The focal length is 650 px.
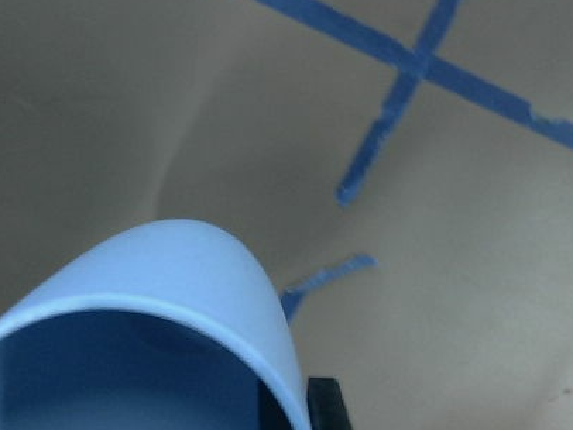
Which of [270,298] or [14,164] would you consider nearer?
[270,298]

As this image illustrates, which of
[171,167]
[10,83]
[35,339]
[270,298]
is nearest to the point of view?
[35,339]

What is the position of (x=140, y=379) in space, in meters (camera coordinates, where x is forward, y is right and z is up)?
(0.208, -0.046, -0.052)

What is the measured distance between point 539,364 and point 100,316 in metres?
0.212

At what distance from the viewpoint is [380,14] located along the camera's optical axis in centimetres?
24.6

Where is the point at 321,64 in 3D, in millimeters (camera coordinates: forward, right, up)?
(248, 13, 57)

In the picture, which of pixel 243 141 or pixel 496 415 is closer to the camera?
pixel 243 141

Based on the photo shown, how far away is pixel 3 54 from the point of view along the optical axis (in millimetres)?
223

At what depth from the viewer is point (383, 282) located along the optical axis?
0.936 ft

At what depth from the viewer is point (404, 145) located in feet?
0.873

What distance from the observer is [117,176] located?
0.808 ft

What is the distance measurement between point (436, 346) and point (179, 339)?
0.130m

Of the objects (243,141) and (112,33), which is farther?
(243,141)

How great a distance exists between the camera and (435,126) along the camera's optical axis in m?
0.266

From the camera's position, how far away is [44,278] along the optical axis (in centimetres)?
25.4

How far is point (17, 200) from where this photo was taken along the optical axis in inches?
9.51

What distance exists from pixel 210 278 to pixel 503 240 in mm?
172

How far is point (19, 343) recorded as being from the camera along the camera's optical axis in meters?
0.161

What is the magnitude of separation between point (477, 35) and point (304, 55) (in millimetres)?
69

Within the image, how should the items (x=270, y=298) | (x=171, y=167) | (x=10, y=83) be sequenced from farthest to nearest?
(x=171, y=167) → (x=10, y=83) → (x=270, y=298)

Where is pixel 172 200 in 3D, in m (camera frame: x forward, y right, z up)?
(0.254, -0.044, 0.006)

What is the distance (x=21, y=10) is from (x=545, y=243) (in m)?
0.234

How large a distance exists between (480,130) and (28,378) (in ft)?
0.637
